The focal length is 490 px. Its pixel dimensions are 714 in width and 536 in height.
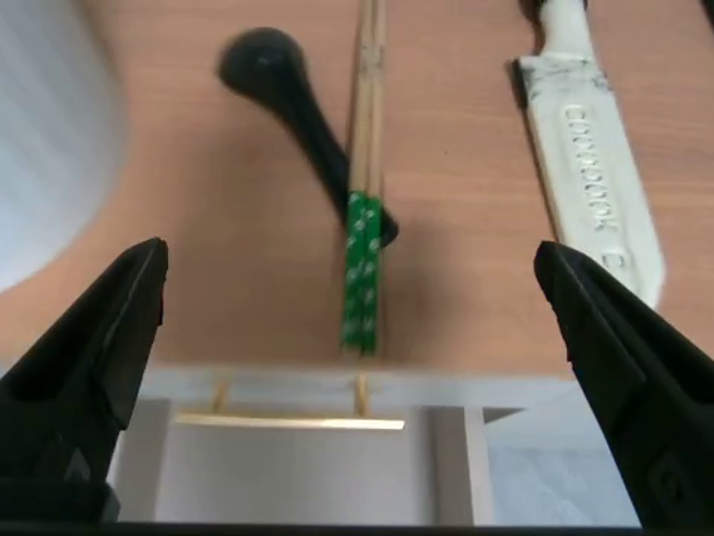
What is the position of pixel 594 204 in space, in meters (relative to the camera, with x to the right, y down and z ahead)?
(0.129, -0.035, 0.276)

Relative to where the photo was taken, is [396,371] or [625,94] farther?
[625,94]

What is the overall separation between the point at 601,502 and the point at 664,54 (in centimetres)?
87.4

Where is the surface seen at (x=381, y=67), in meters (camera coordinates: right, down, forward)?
(0.015, -0.131, 0.319)

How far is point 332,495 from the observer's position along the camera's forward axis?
0.588m

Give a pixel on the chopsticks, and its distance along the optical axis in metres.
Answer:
[363, 224], 0.243 metres

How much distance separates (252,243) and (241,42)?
0.128 meters

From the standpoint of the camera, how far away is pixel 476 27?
14.00 inches

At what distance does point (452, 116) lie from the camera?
0.309 m

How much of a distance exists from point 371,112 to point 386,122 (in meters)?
0.015

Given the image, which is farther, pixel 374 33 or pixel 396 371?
pixel 374 33

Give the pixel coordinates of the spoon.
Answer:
(290, 103)

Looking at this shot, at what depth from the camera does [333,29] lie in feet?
1.112

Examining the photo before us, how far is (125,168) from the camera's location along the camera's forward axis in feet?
0.845

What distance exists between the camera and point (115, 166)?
0.819 ft

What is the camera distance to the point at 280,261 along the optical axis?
248 millimetres

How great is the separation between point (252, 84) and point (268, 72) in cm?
1.3

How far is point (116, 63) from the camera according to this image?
0.282 meters
